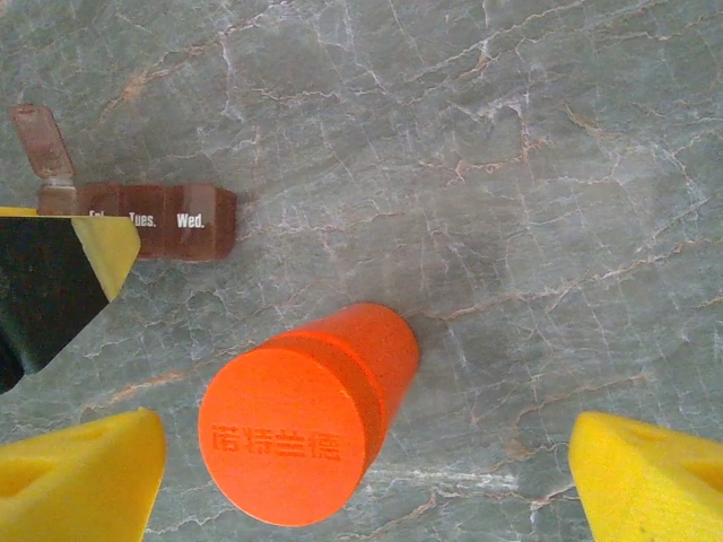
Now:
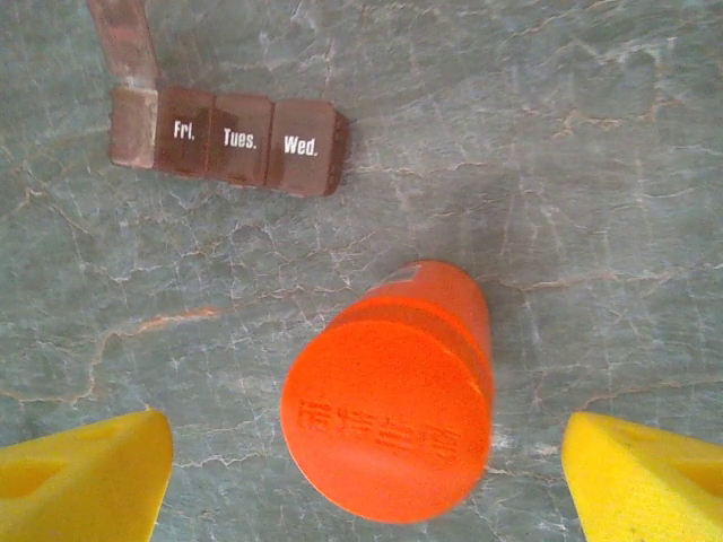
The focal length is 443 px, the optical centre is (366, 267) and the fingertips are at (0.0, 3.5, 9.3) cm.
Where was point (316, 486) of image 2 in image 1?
[235, 502]
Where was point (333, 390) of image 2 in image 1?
[238, 413]
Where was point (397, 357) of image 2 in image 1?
[283, 378]
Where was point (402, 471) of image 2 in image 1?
[300, 475]
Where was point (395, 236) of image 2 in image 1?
[329, 285]
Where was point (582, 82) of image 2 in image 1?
[463, 137]
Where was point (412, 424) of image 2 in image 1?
[303, 432]
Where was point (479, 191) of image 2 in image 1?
[394, 237]
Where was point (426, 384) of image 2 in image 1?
[308, 397]
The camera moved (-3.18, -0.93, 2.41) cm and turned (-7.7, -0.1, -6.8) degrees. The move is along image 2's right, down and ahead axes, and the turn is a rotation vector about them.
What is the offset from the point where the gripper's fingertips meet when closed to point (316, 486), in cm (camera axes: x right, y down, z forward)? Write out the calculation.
Same point in image 1: (235, 502)
Lens distortion: small
With the camera's turn undone = (235, 502) rotated by (7.7, 0.1, 6.8) degrees = (221, 415)
Shift in x = 221 - 316 = -95 px
Pixels from centre = 221 - 366 = -145 px
Depth = (focal length * move right - pixels from centre * move ahead) / shift = (443 * (-3.18) - (-145) * 2.41) / (-95) = (-1408.74 - (-349.45)) / (-95) = -1059.29 / (-95) = 11.2 cm
Right of the camera = (x - centre x) * depth / focal length = (316 - 366) * 11.2 / 443 = -1.3 cm
Down from the camera = (y - centre y) * depth / focal length = (486 - 267) * 11.2 / 443 = 5.5 cm
From the fingertips = (right, down, depth) - fingertips = (-1.3, 5.5, 11.2) - (0.0, 3.5, 9.3) = (-1.3, 2.0, 1.9) cm
Between the fingers? no
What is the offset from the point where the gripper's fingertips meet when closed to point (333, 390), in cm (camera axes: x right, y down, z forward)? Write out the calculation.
Same point in image 1: (238, 413)
Lens distortion: small
With the camera's turn undone = (238, 413) rotated by (7.7, 0.1, 6.8) degrees = (230, 334)
Shift in x = 230 - 333 = -103 px
Pixels from centre = 230 - 366 = -136 px
Depth = (focal length * move right - pixels from centre * move ahead) / shift = (443 * (-3.18) - (-136) * 2.41) / (-103) = (-1408.74 - (-327.76)) / (-103) = -1080.98 / (-103) = 10.5 cm
Right of the camera = (x - centre x) * depth / focal length = (333 - 366) * 10.5 / 443 = -0.8 cm
Down from the camera = (y - centre y) * depth / focal length = (390 - 267) * 10.5 / 443 = 2.9 cm
From the fingertips = (right, down, depth) - fingertips = (-0.8, 2.9, 10.5) - (0.0, 3.5, 9.3) = (-0.8, -0.6, 1.2) cm
Between the fingers? maybe
